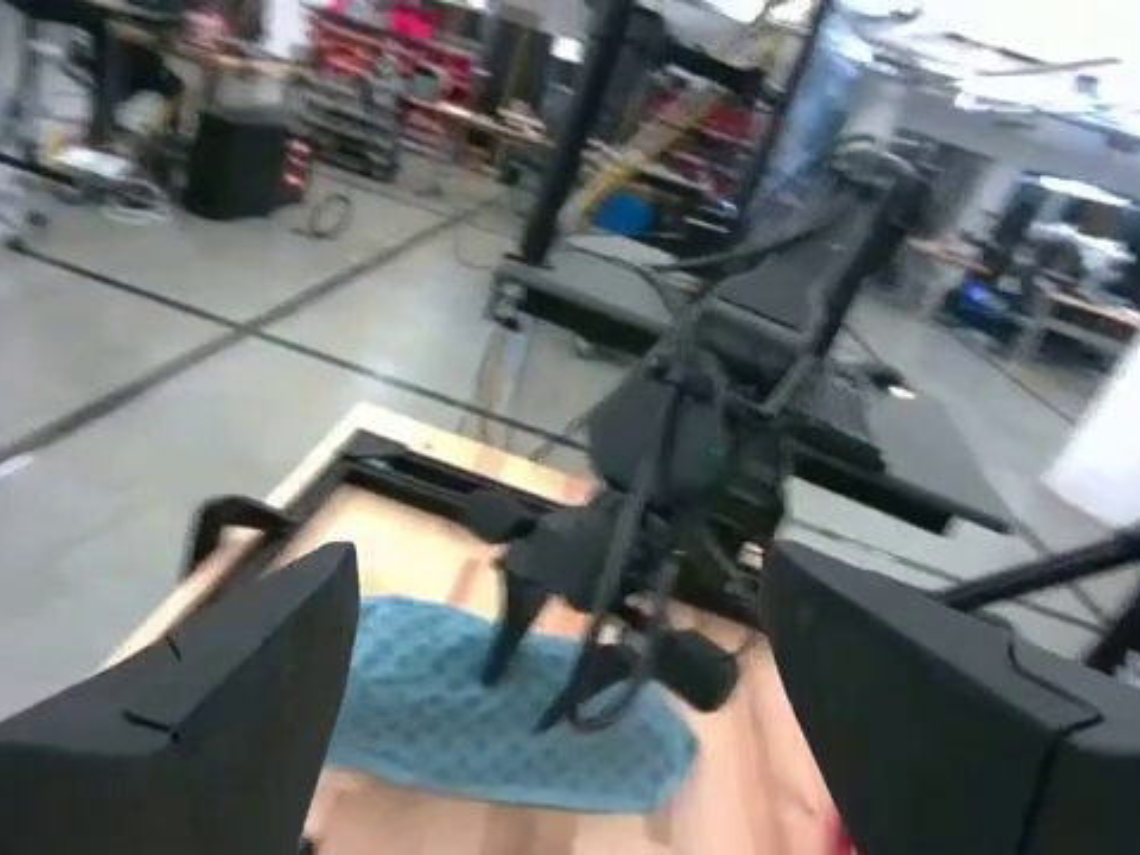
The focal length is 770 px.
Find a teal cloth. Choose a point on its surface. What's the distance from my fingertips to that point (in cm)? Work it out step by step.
Where the fingertips would meet: pixel (567, 570), depth ≈ 11.0 cm
Teal cloth: pixel (433, 732), depth ≈ 47.0 cm
Forward = object depth - fingertip depth = 47.0 - 11.0 = 36.0 cm
Right of the fingertips ≈ -4.8 cm
Down from the fingertips ≈ 16.3 cm
Distance = sqrt(forward^2 + right^2 + down^2) = sqrt(36.0^2 + (-4.8)^2 + 16.3^2) = 39.8 cm
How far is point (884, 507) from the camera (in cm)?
102.9
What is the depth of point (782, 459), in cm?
67.3
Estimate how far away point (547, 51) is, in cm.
529.8
